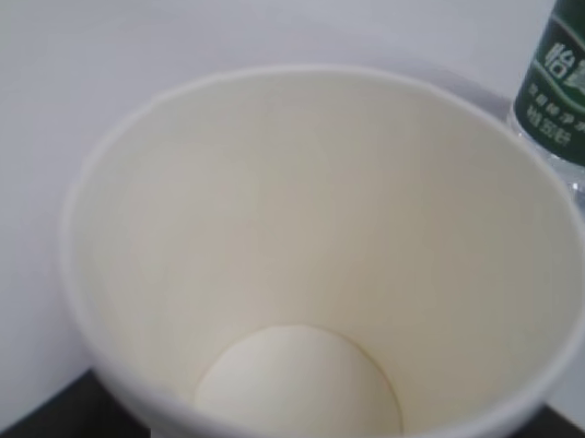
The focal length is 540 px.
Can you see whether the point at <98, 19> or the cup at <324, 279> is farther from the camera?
The point at <98, 19>
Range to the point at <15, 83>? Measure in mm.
240 millimeters
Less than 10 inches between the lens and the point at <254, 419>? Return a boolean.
True
